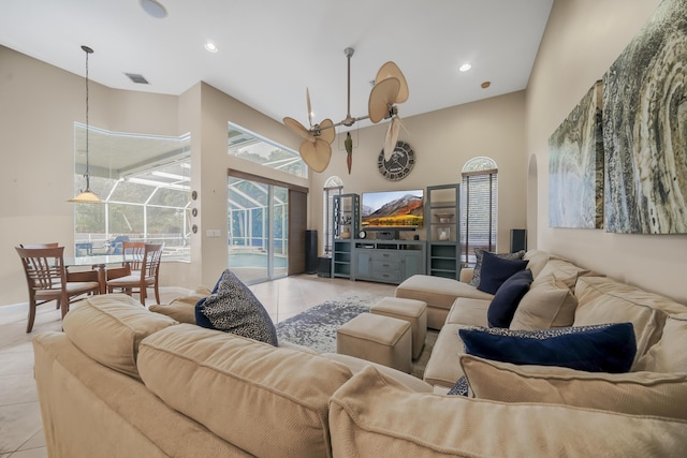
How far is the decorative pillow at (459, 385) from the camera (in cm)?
84.3
